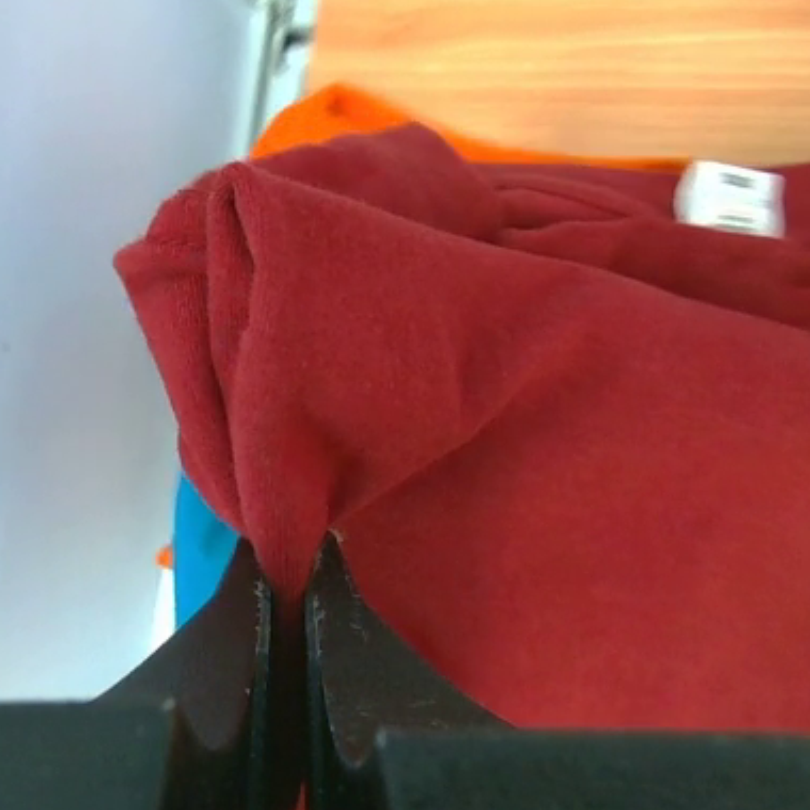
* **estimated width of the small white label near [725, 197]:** 34 mm.
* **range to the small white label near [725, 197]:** 262 mm.
